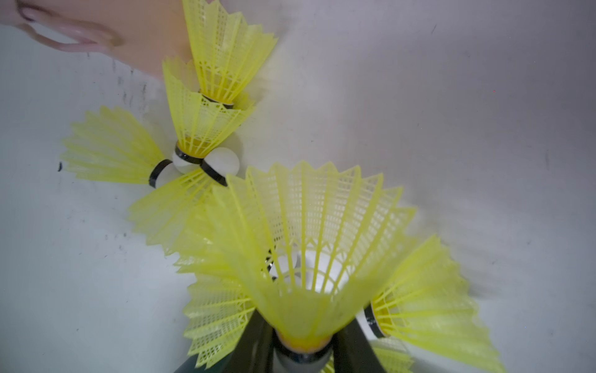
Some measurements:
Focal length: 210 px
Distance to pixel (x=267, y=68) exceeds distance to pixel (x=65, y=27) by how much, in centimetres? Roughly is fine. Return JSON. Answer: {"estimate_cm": 6}
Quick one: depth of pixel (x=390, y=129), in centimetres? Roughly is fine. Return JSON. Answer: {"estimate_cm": 14}
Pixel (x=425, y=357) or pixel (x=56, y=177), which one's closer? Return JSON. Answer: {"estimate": "pixel (x=425, y=357)"}
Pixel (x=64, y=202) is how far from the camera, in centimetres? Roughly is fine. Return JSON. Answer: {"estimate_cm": 23}
